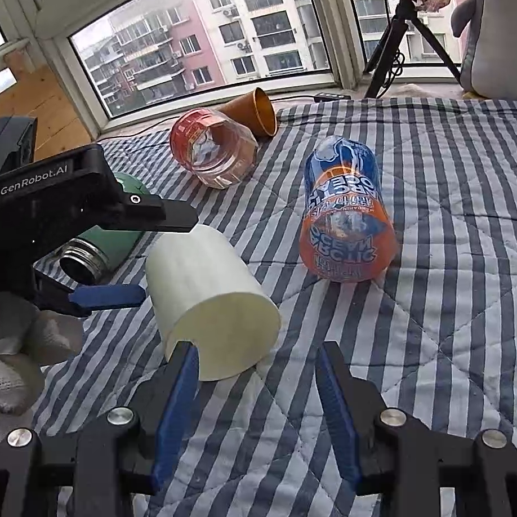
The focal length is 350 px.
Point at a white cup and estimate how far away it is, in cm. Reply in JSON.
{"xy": [208, 301], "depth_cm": 19.0}
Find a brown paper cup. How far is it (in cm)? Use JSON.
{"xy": [252, 110], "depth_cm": 43.9}
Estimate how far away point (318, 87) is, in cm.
60.9
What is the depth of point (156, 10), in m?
0.614
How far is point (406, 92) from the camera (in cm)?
49.4
